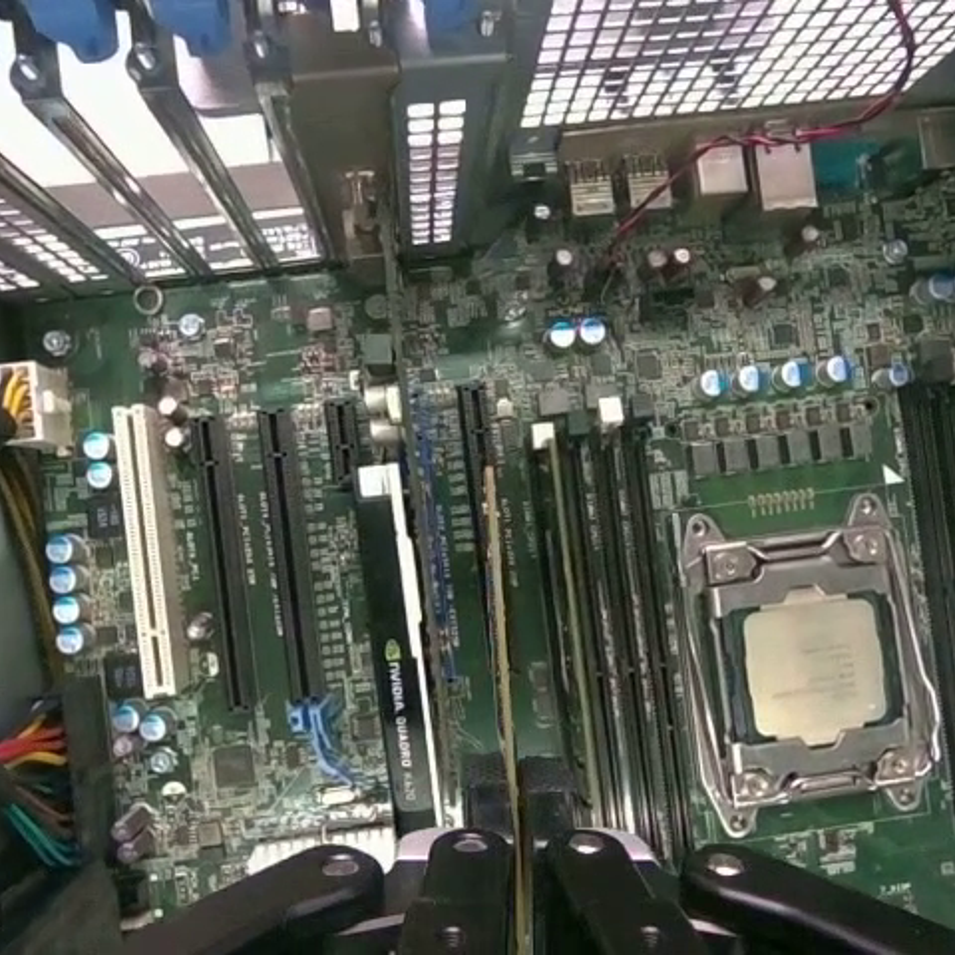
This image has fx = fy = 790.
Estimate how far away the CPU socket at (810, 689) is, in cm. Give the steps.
Physical span ≈ 8.4 cm
Edge pixels: (786, 534), (827, 797)
Apparent span = √((827 - 786)² + (797 - 534)²) = 266 px
Depth = focal length × physical span / apparent span = 790 × 8.4 / 266 = 24.9 cm
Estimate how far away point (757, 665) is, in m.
0.245
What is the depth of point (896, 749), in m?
0.249
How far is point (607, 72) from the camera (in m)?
0.191
